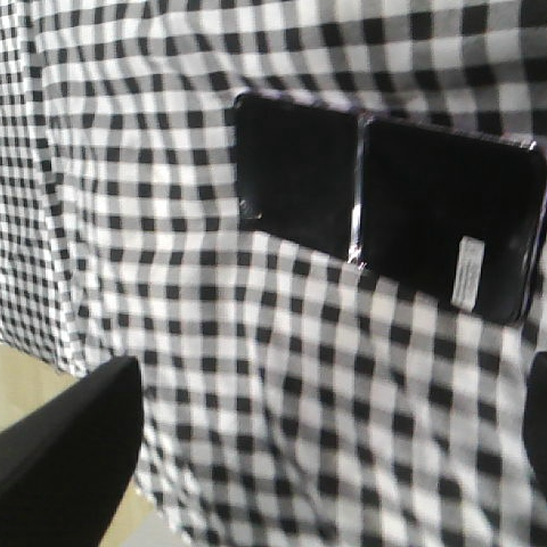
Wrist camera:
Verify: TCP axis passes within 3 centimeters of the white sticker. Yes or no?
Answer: no
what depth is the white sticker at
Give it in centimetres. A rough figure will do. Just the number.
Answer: 23
